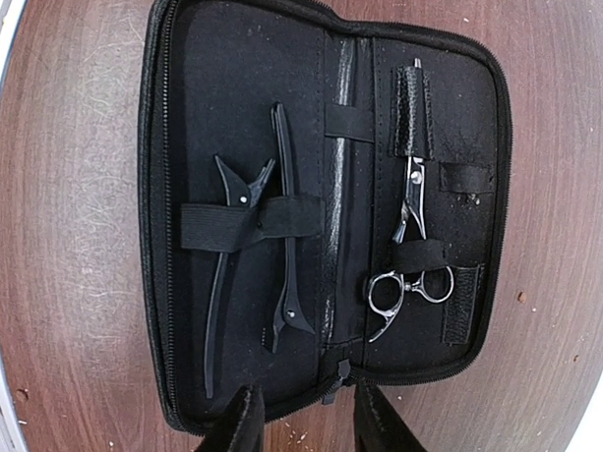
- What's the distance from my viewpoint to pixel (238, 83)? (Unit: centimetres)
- Roughly 13.8 centimetres from the viewpoint.
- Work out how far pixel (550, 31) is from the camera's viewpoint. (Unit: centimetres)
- 21.8 centimetres.
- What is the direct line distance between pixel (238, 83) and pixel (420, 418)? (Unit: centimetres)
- They're about 26.4 centimetres apart.
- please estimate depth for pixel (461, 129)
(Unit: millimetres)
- That's 183 millimetres.
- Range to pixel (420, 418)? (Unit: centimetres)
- Around 22.5 centimetres.
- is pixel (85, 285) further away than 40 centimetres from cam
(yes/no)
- no
